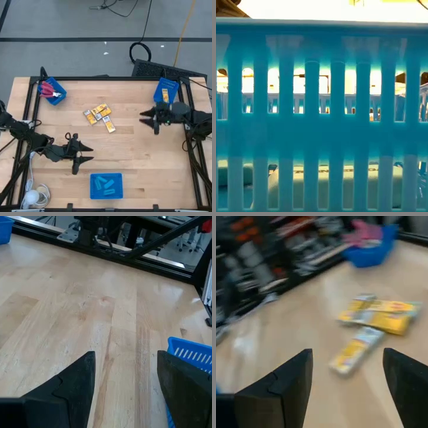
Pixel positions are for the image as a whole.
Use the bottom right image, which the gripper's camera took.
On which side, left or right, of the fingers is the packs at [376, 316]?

Pretty sure it's right.

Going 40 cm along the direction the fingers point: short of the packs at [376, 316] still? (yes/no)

No

